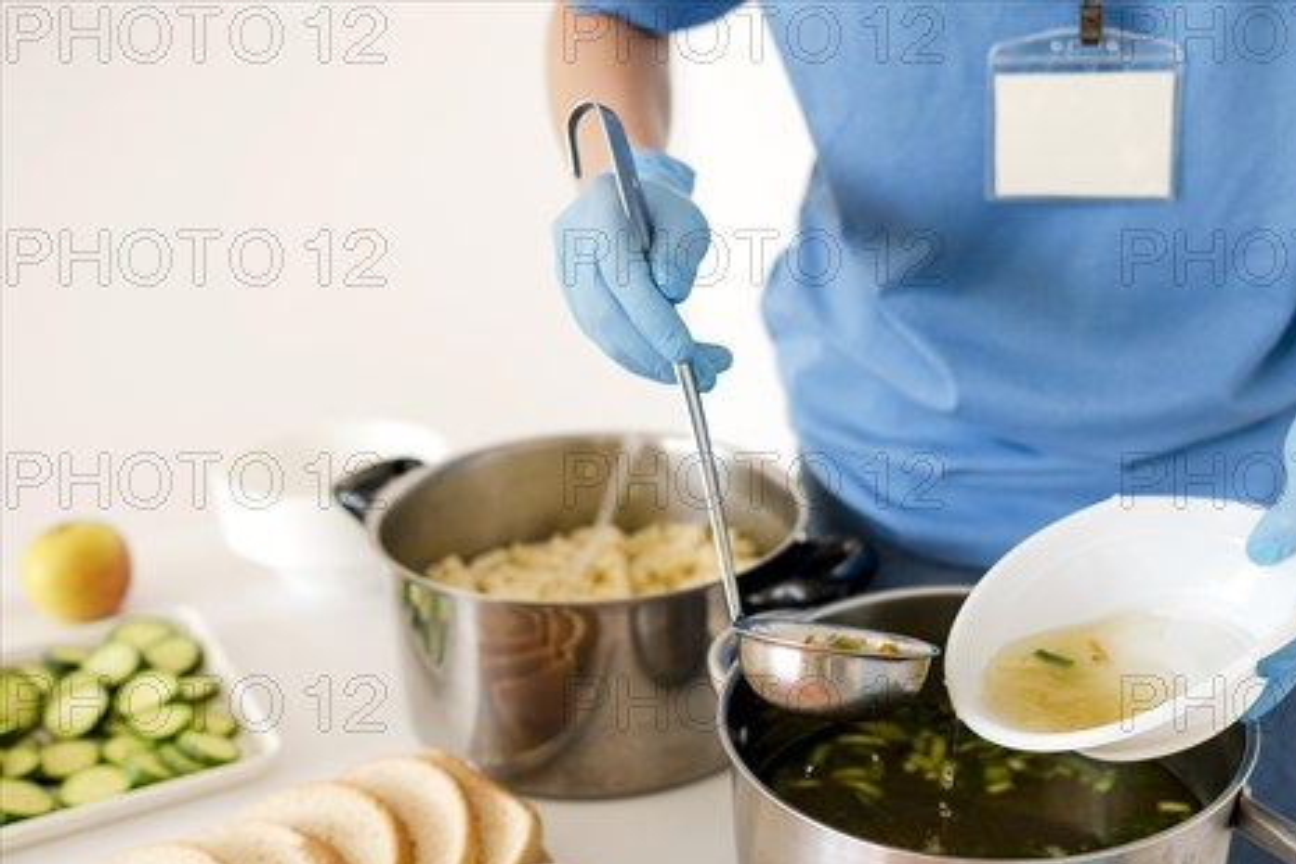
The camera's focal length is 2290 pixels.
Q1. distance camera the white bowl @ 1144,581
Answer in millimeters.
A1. roughly 1056 mm

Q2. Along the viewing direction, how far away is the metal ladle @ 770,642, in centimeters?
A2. roughly 100.4 cm

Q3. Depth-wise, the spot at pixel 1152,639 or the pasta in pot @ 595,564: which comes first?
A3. the spot at pixel 1152,639

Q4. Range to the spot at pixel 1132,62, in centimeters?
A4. roughly 113.5 cm

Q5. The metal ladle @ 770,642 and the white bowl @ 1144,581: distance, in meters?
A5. roughly 0.181 m

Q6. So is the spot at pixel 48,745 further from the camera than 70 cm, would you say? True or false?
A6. true

